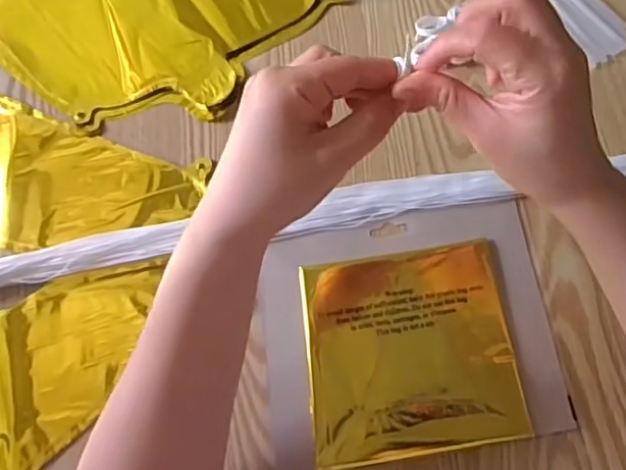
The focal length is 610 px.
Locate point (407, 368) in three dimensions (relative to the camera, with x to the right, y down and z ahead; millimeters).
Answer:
(67, 88, 423)

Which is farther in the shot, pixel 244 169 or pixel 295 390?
pixel 295 390

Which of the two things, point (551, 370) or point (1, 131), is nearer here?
point (551, 370)

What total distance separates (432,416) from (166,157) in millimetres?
273

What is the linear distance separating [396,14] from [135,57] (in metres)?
0.221

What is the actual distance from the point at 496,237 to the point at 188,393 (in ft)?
0.776

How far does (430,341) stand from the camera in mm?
424

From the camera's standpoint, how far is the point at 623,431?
1.302 feet

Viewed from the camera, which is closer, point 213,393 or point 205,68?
point 213,393

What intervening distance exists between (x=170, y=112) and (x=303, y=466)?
11.14 inches

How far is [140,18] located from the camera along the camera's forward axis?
524mm

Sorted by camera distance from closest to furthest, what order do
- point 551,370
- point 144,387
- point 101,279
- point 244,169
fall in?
point 244,169
point 144,387
point 551,370
point 101,279

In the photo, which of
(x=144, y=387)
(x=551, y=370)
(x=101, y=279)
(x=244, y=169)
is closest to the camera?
(x=244, y=169)

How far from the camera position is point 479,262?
0.426 meters

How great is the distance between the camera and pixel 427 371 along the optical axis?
16.60 inches

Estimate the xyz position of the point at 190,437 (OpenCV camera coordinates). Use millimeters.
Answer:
(-59, 101, 340)

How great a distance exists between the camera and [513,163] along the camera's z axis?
278 millimetres

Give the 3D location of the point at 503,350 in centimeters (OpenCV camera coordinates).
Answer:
(13.3, 7.7, 41.7)

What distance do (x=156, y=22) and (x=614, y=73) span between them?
0.386m

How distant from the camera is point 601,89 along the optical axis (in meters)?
0.457

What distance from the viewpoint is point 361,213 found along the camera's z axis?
1.492 feet

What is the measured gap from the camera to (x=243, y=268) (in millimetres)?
315

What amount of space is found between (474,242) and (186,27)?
299mm
